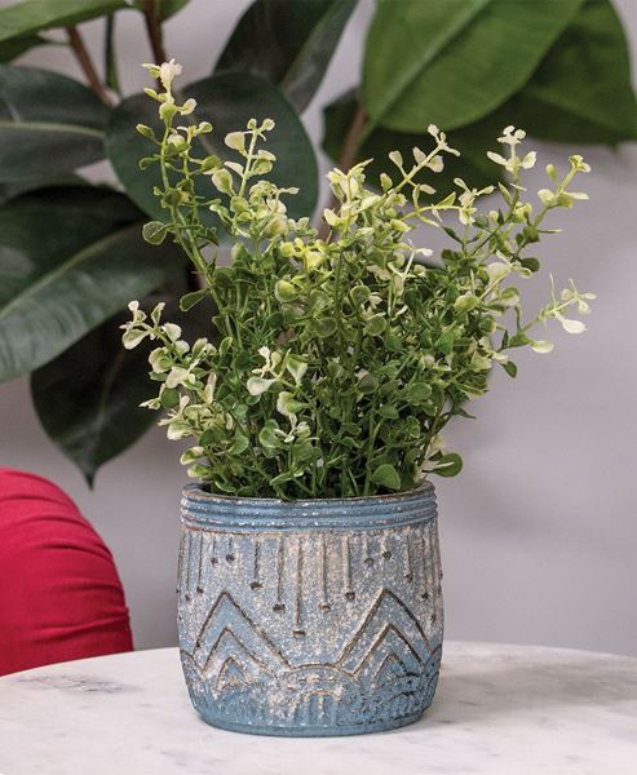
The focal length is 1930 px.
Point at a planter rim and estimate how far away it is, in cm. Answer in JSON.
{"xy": [305, 510], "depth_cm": 87.9}
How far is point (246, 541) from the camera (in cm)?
88.5
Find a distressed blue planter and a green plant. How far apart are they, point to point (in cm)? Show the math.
Distressed blue planter: pixel (310, 612), depth: about 87.8 cm
Green plant: pixel (336, 313), depth: about 87.6 cm
Difference in the image plane: about 13.7 cm
Depth difference = 87.8 - 87.6 = 0.2 cm
Distance = sqrt(difference in the image plane^2 + depth difference^2) = sqrt(13.7^2 + 0.2^2) = 13.7 cm
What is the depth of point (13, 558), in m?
1.167
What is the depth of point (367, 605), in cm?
88.3
